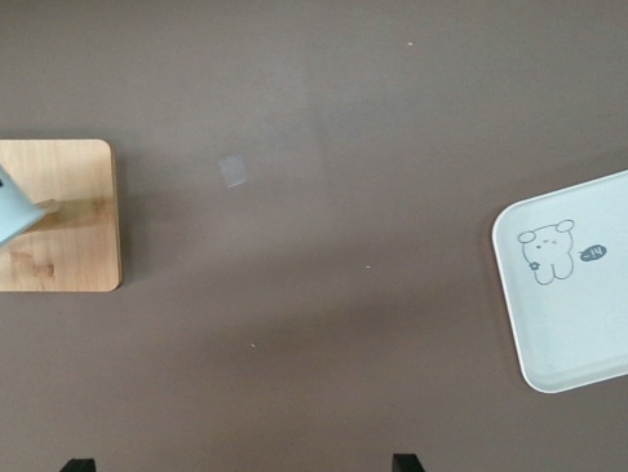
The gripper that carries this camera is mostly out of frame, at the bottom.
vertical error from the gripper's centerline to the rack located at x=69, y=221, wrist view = Up 9.0 cm
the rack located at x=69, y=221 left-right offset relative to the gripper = Left 21.1 cm
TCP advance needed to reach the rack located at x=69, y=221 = 36.8 cm
